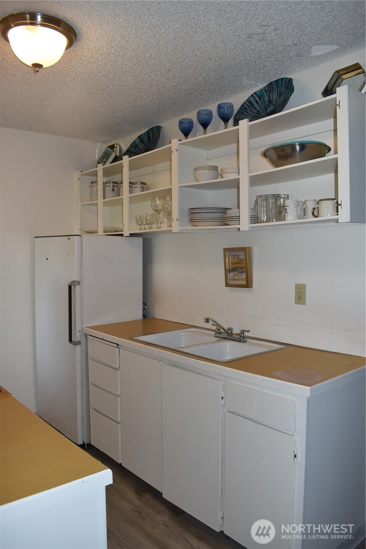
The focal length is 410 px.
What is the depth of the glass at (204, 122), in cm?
261.9
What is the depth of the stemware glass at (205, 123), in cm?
261.9
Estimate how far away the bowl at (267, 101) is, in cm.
232.1
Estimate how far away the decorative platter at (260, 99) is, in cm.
232.1
